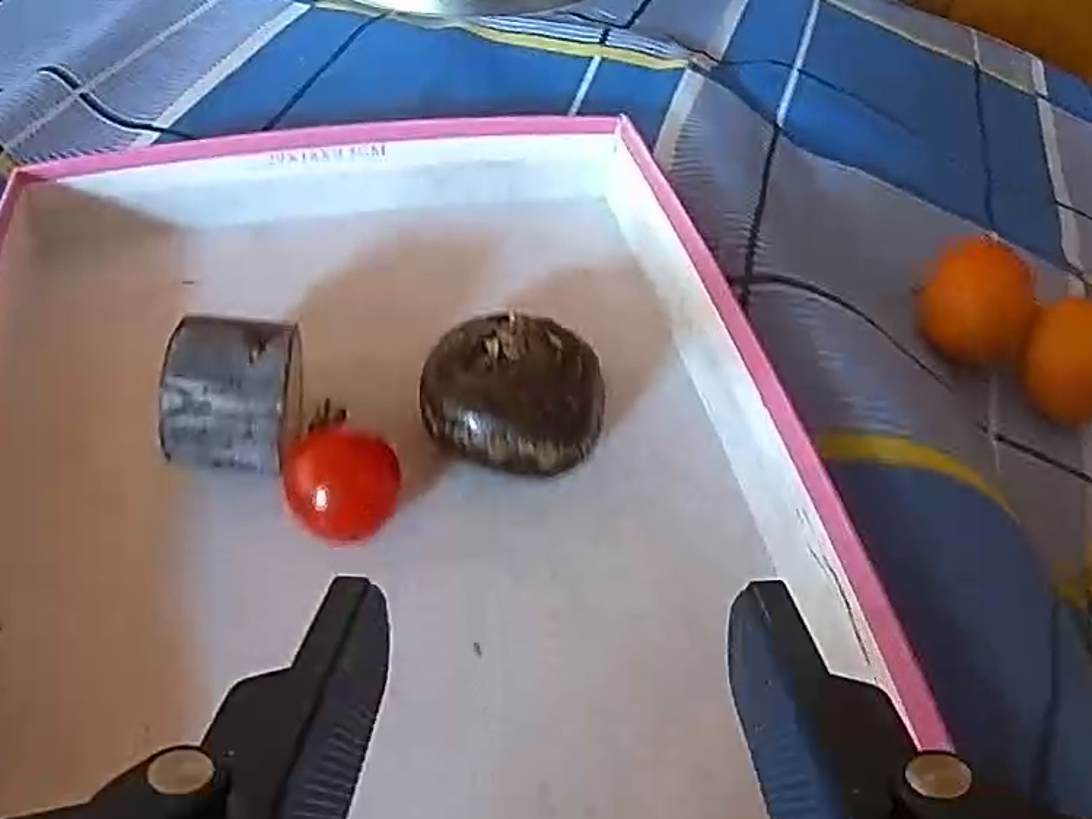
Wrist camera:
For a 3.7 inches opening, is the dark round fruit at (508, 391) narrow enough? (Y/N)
Y

